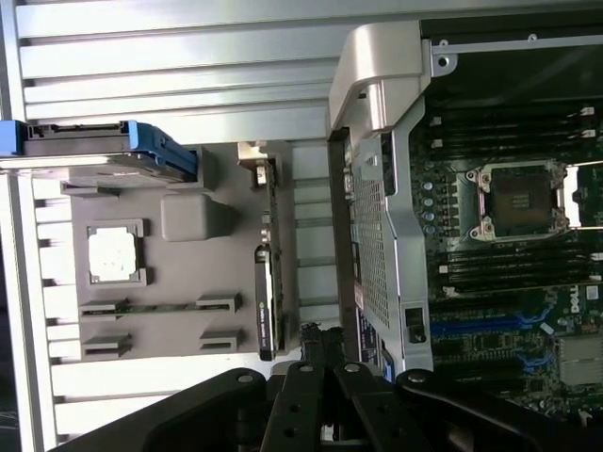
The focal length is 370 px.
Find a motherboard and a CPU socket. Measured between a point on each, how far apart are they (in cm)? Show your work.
Motherboard: pixel (507, 178), depth ≈ 35.4 cm
CPU socket: pixel (520, 195), depth ≈ 35.4 cm
Offset across the image ≈ 2.1 cm
Depth offset = 35.4 - 35.4 = 0.0 cm
Distance = √(offset across the image² + depth offset²) = √(2.1² + 0.0²) = 2.1 cm
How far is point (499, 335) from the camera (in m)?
0.359
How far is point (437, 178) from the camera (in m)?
0.353
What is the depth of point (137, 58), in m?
0.367
